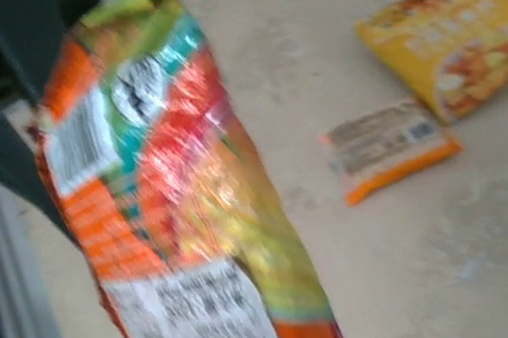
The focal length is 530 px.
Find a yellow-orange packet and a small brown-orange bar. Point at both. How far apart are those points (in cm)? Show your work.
Yellow-orange packet: pixel (467, 38), depth: about 47.1 cm
Small brown-orange bar: pixel (393, 145), depth: about 44.4 cm
Difference in the image plane: about 12.7 cm
Depth difference = 47.1 - 44.4 = 2.7 cm
Distance = sqrt(difference in the image plane^2 + depth difference^2) = sqrt(12.7^2 + 2.7^2) = 13.0 cm
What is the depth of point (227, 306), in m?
0.091
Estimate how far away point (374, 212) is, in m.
0.435
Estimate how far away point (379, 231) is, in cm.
42.4
